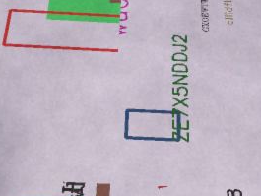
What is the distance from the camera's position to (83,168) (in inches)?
16.04

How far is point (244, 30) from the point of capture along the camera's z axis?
1.572 feet

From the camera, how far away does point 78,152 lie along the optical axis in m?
0.414

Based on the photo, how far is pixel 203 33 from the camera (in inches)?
18.76

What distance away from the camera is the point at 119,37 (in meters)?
0.471

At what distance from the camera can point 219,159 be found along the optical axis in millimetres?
415

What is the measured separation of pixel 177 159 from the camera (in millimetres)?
414

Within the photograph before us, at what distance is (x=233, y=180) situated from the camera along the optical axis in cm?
40.6

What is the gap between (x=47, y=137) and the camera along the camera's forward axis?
0.420m
